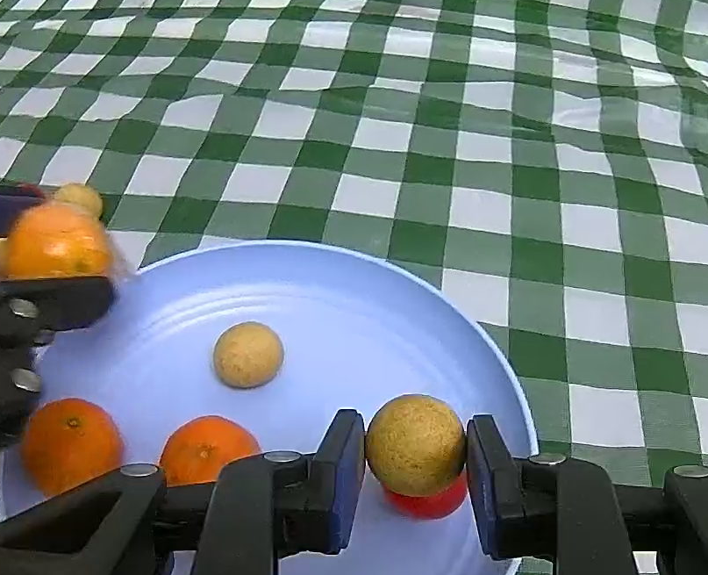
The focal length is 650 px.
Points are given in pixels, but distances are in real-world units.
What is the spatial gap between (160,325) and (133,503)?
0.213 metres

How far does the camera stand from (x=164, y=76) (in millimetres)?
443

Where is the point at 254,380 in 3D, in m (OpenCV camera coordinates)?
(-0.041, 0.038, 0.264)

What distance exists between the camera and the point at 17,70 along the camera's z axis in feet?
1.488

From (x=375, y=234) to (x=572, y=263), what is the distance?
10.5 centimetres

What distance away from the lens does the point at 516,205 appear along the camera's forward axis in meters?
0.358

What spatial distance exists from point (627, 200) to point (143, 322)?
10.85 inches

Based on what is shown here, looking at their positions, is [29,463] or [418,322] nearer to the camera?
[29,463]

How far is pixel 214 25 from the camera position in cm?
49.4

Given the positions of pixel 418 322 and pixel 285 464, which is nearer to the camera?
pixel 285 464

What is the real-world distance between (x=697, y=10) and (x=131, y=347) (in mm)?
522

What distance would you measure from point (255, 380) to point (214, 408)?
2.2 centimetres

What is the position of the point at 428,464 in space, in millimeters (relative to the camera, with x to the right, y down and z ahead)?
(16, 38, 137)

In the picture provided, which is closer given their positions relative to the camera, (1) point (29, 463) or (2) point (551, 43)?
(1) point (29, 463)

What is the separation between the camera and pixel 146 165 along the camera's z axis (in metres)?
0.379

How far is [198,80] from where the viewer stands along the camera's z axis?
1.443 ft

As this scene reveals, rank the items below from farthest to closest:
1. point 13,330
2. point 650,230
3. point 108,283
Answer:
point 650,230, point 108,283, point 13,330

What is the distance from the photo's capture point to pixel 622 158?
1.280 feet

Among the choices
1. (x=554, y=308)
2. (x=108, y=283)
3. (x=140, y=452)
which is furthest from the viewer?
(x=554, y=308)

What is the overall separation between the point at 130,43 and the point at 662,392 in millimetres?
456

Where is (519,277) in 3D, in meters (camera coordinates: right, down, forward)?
(0.084, -0.005, 0.325)

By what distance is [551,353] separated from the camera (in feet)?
0.975

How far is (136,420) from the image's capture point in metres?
0.260
